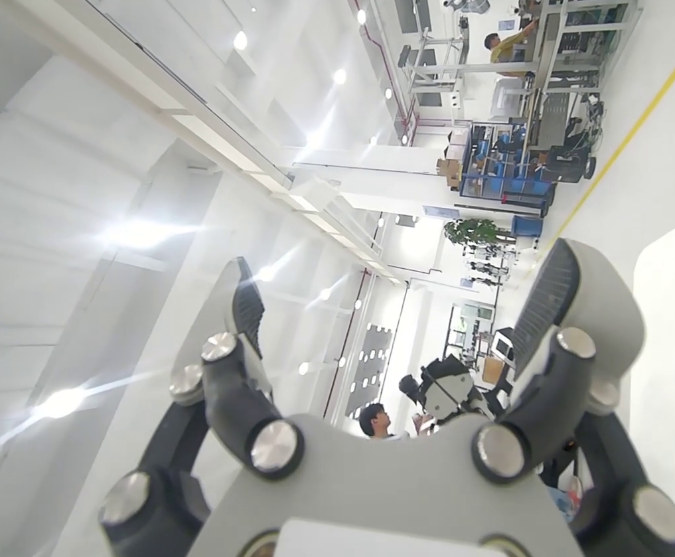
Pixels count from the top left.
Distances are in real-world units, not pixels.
distance from point <224, 197> to point <40, 172> is roughly 6.7 feet
Point <253, 69> lies at roughly 14.0 feet from the camera.
From the camera's viewpoint, the farther of point <310, 305> and point <334, 14> is point <310, 305>.
In this image, the depth of point <40, 172> is roughly 12.3 feet.
The distance from the camera to point <177, 291> comes out to 16.2 feet.
The scene depth at point <649, 226> is 5.1 feet.
The estimated depth of point <224, 197> from the camera is 17.4 feet.
